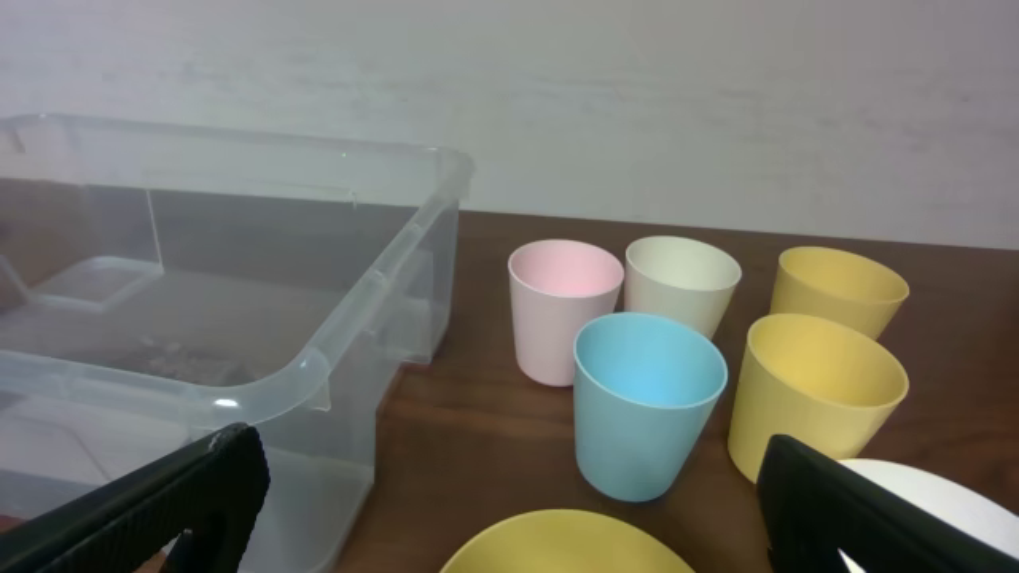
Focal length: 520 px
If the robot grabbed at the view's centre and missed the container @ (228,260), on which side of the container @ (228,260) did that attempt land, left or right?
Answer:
right
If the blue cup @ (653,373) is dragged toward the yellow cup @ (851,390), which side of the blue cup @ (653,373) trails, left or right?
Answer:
left
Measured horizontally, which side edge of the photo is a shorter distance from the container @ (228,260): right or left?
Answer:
left
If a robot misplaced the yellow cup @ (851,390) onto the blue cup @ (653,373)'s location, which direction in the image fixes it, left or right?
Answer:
right
